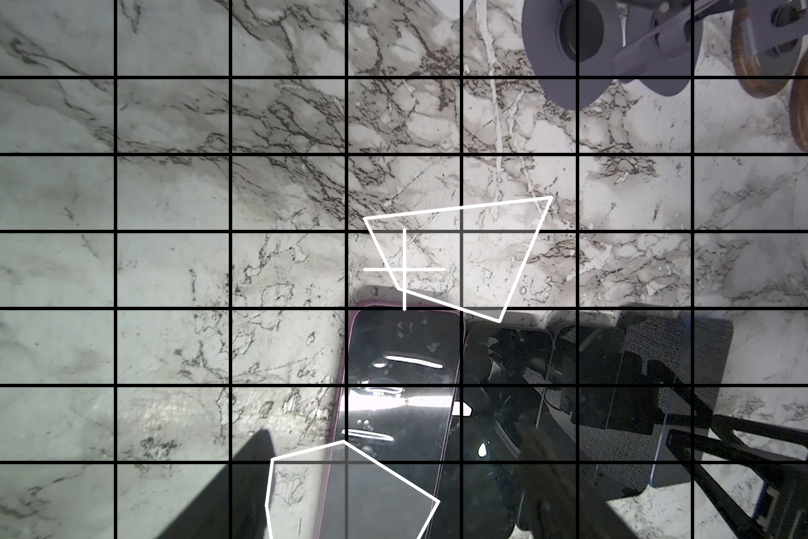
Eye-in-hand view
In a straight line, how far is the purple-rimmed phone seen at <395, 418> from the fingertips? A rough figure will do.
about 11 centimeters
